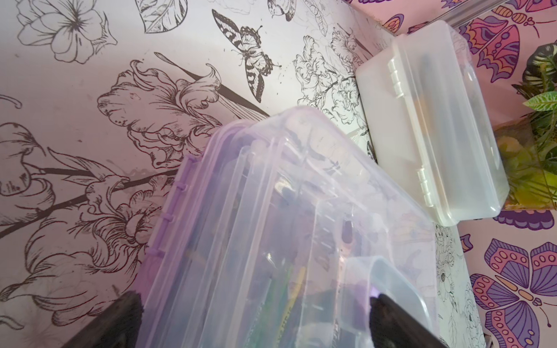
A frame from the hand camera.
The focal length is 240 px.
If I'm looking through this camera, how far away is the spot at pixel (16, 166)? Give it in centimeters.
Roughly 12.2 centimeters.
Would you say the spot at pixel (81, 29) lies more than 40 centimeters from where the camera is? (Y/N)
N
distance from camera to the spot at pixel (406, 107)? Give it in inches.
It's 14.4 inches away.
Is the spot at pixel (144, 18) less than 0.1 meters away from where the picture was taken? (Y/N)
N
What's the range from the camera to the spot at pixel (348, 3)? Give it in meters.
It's about 0.496 meters away.
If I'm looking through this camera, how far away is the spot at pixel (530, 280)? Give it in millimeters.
About 574 millimeters.
